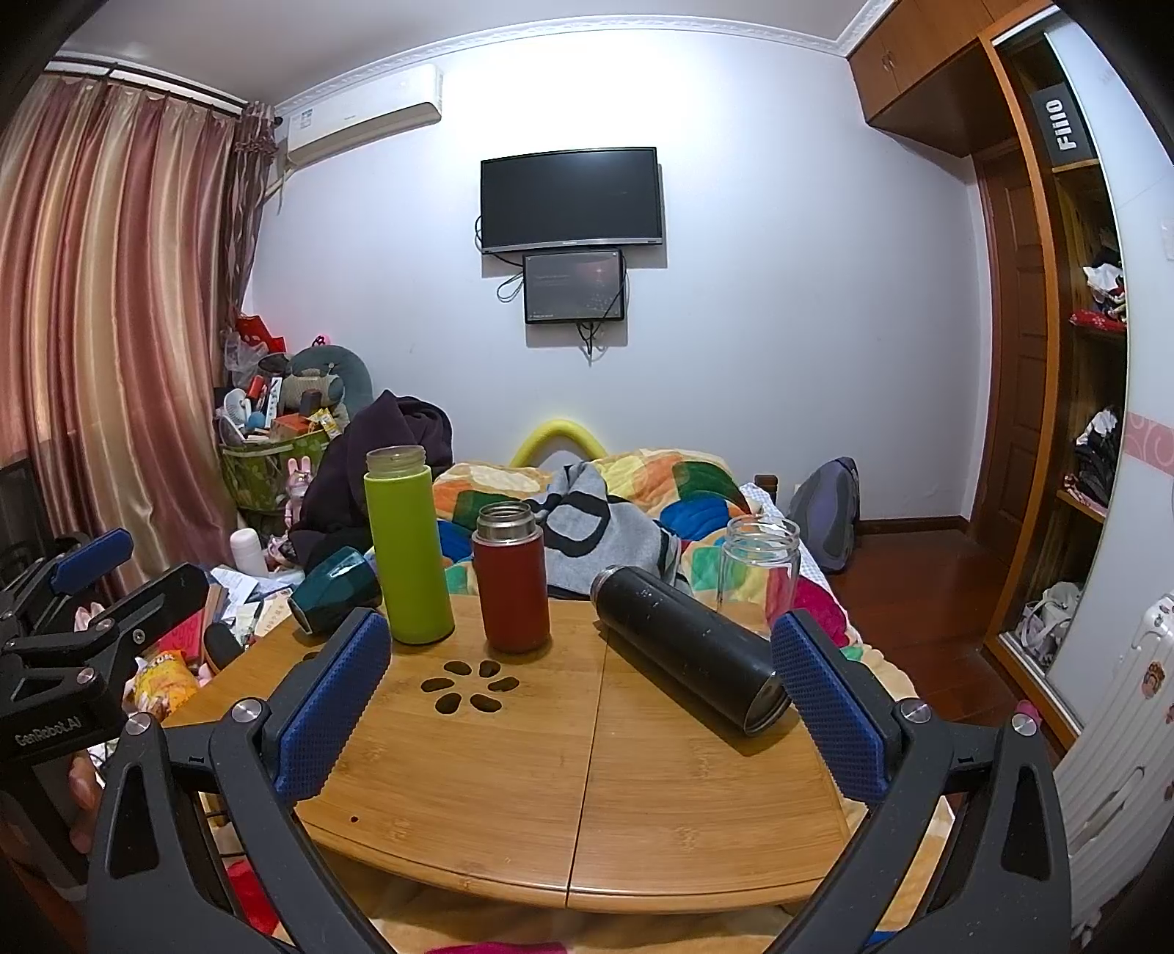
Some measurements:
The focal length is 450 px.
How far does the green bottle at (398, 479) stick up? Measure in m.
About 0.173 m
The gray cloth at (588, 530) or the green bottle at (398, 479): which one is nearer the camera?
The green bottle
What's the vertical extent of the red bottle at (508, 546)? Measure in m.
About 0.126 m
